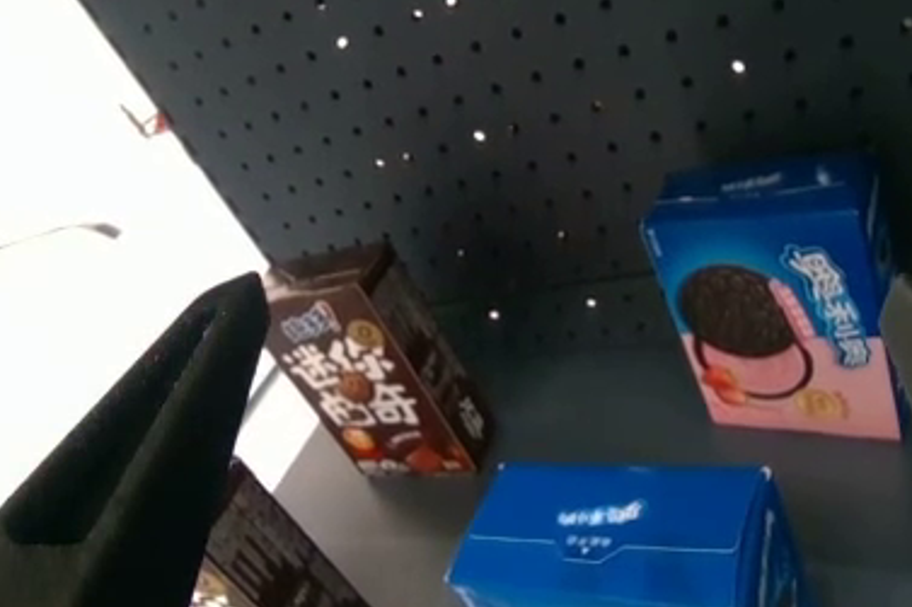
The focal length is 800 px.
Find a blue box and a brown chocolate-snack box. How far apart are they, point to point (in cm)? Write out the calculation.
Blue box: at (763, 230), depth ≈ 33.1 cm
Brown chocolate-snack box: at (354, 339), depth ≈ 44.3 cm
Offset in the image plane ≈ 19.9 cm
Depth offset = 44.3 − 33.1 = 11.2 cm
Distance = √(offset in the image plane² + depth offset²) = √(19.9² + 11.2²) = 22.8 cm
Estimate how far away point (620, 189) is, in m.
0.444
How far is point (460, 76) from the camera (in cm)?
42.7
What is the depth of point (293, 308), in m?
0.441
